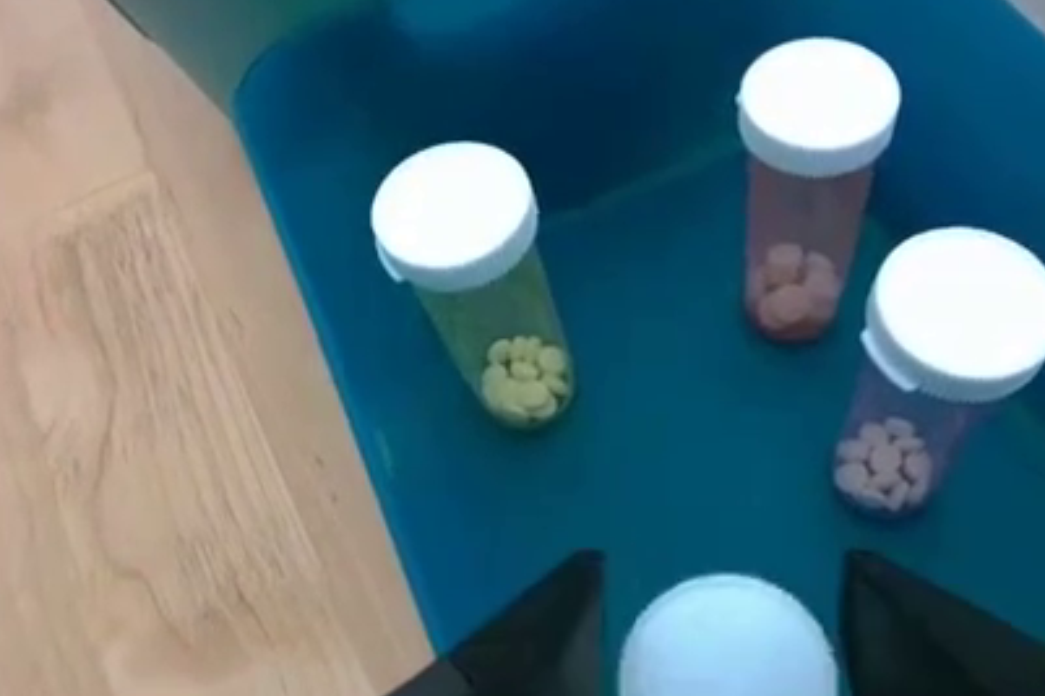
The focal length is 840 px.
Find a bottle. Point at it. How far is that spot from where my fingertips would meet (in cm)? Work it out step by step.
Where the fingertips would meet: at (720, 581), depth ~ 10.9 cm
Bottle: at (728, 686), depth ~ 9.7 cm
Ahead = object depth - fingertip depth = 9.7 - 10.9 = -1.2 cm
Right of the fingertips ~ 0.0 cm
Down from the fingertips ~ 1.0 cm
Distance = sqrt(ahead**2 + right**2 + down**2) = sqrt((-1.2)**2 + 0.0**2 + 1.0**2) = 1.6 cm
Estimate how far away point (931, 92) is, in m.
0.161
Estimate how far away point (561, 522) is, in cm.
17.6
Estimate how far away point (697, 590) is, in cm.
10.4
